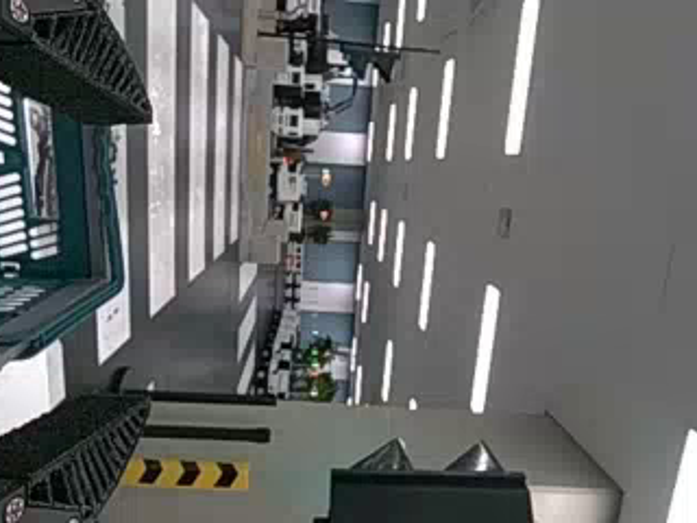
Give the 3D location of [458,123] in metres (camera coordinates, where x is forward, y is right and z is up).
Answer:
(5.680, 1.305, 1.653)

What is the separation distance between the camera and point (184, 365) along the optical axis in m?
3.970

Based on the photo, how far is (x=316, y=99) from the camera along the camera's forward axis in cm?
922.1

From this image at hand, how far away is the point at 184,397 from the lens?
265.5 centimetres

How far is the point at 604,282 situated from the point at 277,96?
285.93 inches

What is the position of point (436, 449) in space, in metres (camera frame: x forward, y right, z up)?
(2.712, 0.499, -1.074)

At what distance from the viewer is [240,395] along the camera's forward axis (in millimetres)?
2707

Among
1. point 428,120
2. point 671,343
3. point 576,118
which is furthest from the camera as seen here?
point 428,120

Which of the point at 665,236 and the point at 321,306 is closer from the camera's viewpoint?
the point at 665,236

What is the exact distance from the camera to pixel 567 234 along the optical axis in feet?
10.325

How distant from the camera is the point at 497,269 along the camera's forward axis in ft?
13.895

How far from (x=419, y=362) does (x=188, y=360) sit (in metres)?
3.669

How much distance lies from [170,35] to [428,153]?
4688 millimetres

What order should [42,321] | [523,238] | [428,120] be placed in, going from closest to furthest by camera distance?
[42,321], [523,238], [428,120]

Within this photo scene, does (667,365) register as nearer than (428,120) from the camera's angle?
Yes

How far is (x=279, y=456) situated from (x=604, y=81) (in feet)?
9.362

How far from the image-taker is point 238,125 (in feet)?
19.021

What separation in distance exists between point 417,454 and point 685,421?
1267 millimetres

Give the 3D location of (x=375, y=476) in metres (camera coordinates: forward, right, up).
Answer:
(1.692, 0.096, -0.768)

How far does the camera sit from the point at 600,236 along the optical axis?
9.165 ft

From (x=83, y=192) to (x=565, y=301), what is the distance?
3213 mm

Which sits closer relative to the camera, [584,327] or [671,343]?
[671,343]

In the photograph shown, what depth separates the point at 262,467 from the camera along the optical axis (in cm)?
242.9
